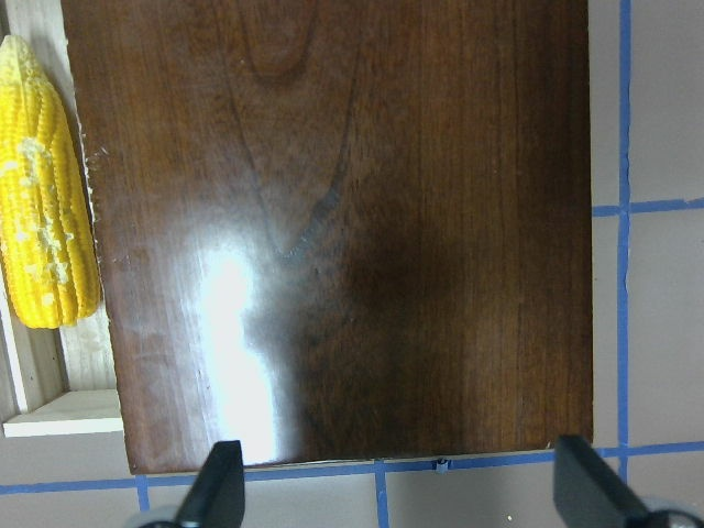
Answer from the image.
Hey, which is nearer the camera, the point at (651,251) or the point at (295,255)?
The point at (295,255).
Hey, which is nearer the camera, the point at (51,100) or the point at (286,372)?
The point at (286,372).
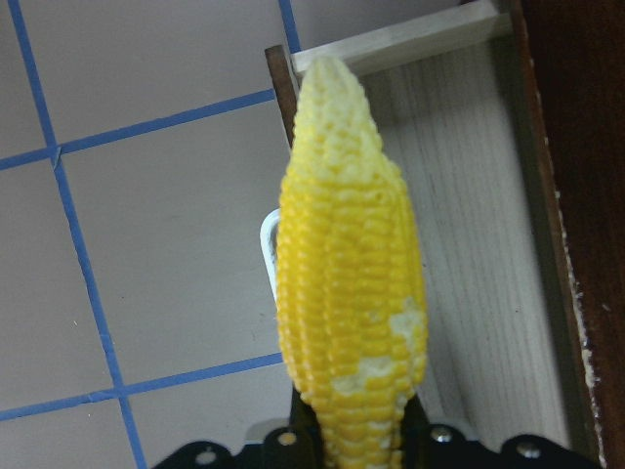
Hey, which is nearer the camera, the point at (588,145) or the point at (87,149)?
The point at (588,145).
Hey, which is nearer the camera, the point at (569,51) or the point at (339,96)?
The point at (339,96).
